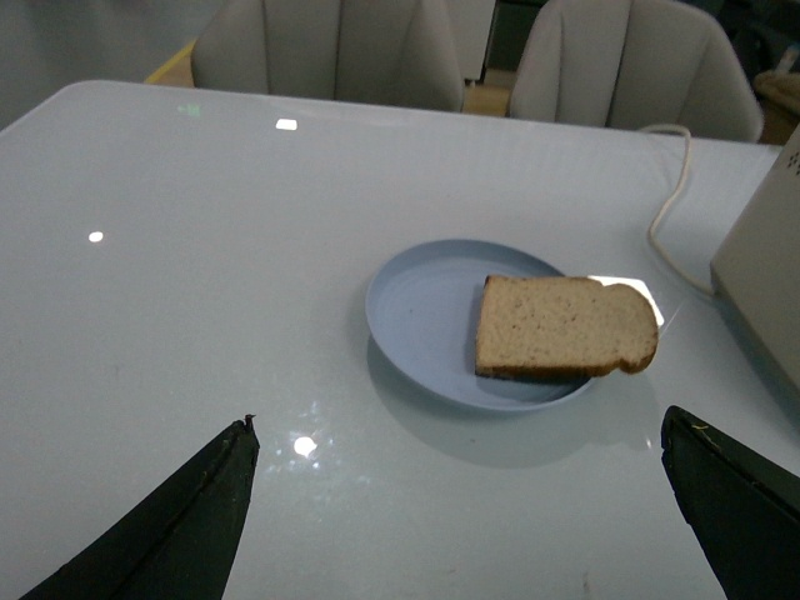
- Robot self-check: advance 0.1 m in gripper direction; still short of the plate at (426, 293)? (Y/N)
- Y
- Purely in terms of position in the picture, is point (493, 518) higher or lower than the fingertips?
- Lower
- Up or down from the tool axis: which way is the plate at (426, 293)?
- Down
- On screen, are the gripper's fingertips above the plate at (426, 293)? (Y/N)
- N
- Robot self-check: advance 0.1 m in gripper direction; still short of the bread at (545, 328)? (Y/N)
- Y
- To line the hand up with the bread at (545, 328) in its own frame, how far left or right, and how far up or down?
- Right 0.104 m, down 0.138 m
